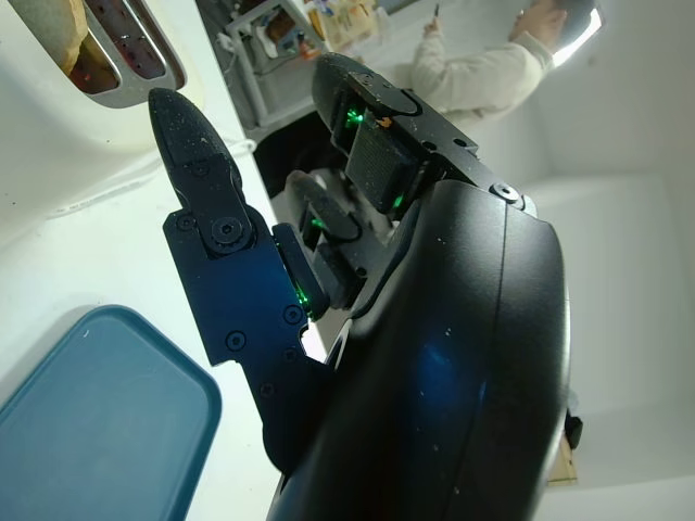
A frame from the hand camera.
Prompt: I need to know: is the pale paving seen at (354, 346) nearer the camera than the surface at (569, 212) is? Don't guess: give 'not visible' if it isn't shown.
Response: not visible

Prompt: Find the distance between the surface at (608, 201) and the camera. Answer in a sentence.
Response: Its depth is about 2.62 m.

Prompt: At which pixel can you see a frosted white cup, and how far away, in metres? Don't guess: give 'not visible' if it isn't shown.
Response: not visible

